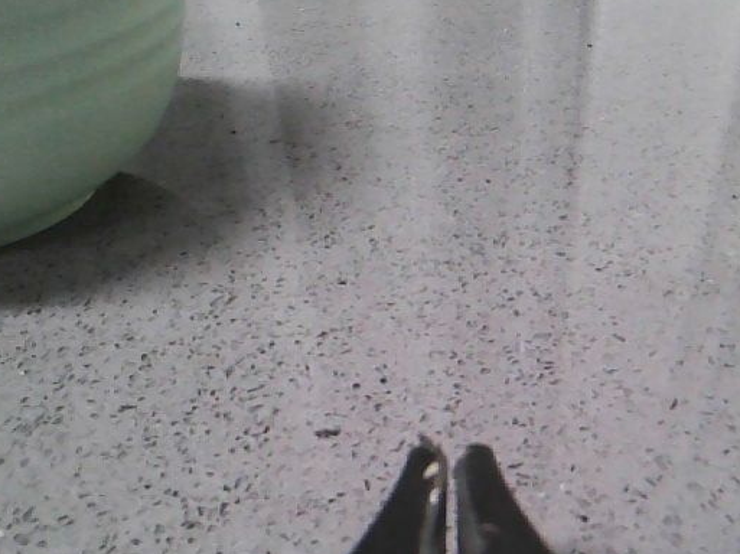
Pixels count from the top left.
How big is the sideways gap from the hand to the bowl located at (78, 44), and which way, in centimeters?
About 10 cm to the left, I think.
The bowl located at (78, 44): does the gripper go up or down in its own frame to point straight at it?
Go up.
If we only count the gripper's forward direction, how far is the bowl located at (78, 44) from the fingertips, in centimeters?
That'd be 11 cm.
